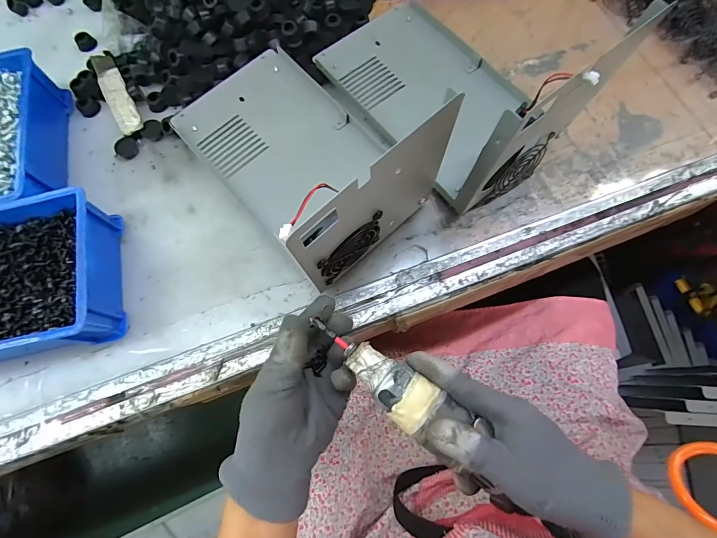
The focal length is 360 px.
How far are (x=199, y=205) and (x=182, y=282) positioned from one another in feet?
0.30

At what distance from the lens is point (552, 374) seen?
45.7cm

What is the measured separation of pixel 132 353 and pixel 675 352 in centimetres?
81.9

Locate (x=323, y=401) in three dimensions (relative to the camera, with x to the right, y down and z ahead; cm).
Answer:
(-2.9, 11.0, 29.9)

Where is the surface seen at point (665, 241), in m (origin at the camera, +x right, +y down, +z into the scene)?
(0.548, -0.049, 0.626)

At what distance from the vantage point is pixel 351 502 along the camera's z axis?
37.2 centimetres

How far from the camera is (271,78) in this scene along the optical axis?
1.400 ft

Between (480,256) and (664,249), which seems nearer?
(480,256)

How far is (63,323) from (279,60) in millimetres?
355

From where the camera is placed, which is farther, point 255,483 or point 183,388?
point 183,388

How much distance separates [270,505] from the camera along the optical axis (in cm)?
25.2

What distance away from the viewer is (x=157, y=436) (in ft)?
3.53

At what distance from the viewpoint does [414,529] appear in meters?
0.34

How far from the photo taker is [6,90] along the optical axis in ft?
1.35

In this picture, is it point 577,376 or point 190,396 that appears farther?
point 577,376

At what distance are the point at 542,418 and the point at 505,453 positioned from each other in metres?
0.04

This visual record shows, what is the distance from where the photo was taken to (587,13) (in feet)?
1.50

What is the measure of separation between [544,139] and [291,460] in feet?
1.18

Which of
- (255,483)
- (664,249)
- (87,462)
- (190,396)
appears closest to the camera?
(255,483)

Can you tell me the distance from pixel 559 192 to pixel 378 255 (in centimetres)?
21.7

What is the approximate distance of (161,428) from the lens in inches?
42.39

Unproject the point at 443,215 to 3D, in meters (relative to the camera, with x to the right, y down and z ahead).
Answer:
(0.094, -0.059, 0.395)

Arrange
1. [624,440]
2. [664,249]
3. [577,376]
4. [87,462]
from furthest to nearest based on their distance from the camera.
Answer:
[87,462]
[664,249]
[577,376]
[624,440]
